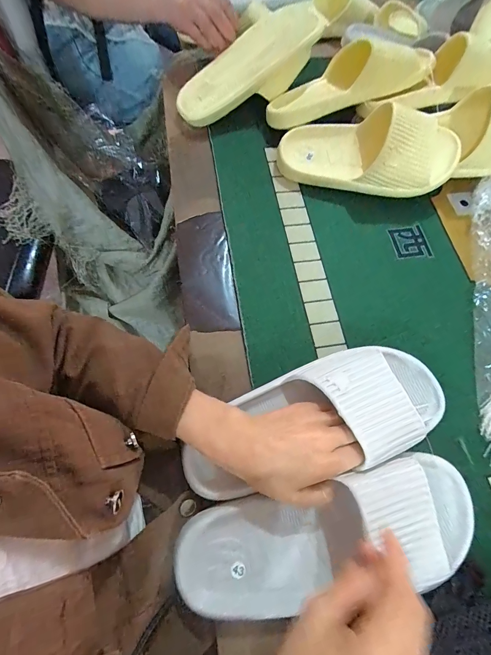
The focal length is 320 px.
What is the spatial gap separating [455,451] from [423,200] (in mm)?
355

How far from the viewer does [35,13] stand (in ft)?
2.43

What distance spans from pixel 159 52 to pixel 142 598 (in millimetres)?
1109

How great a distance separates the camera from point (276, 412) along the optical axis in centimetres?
30.7

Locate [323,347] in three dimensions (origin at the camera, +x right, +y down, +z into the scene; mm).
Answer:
(97, 25, 393)

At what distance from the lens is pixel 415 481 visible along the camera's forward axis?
0.957 ft

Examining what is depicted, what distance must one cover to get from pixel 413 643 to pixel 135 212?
85.0cm

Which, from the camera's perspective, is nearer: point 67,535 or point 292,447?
point 67,535

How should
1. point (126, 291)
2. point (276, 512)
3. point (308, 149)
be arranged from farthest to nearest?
point (126, 291), point (308, 149), point (276, 512)

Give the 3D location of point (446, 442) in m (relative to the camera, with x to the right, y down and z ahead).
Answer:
(0.226, 0.129, 0.358)

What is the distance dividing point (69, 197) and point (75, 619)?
755 millimetres

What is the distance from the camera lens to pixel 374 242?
0.46 m

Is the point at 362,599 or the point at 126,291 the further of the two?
the point at 126,291

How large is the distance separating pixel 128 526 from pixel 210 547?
0.08 meters

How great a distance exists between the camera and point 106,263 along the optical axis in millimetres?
778

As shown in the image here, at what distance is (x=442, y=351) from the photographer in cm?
40.1

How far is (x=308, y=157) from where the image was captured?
18.84 inches

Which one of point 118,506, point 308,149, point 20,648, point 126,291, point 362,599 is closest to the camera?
point 20,648

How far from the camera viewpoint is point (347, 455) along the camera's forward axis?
0.28 m

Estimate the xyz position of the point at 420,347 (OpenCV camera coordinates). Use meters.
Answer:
(0.222, 0.025, 0.403)

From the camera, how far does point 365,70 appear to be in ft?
1.48

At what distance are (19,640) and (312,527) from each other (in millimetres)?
231

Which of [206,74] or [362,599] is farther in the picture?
[206,74]
